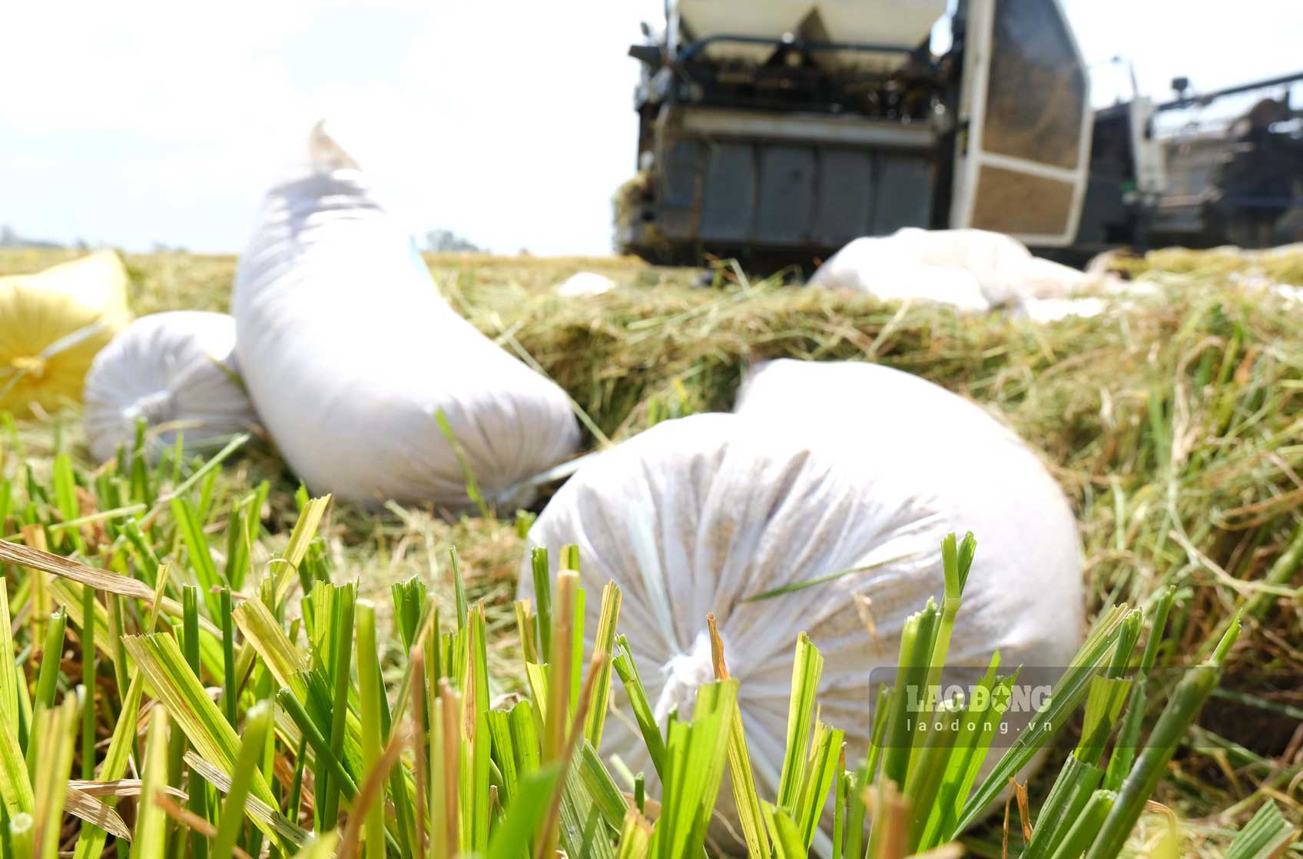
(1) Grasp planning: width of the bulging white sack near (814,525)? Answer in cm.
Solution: roughly 36.2 centimetres
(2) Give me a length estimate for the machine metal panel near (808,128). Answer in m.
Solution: I'd say 1.184 metres.
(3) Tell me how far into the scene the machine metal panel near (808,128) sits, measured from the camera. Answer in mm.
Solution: It's roughly 4778 millimetres from the lens.
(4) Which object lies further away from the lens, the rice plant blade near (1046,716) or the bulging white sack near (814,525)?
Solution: The bulging white sack is deeper.
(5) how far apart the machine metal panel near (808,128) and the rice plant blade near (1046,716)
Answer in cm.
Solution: They're about 456.2 centimetres apart.
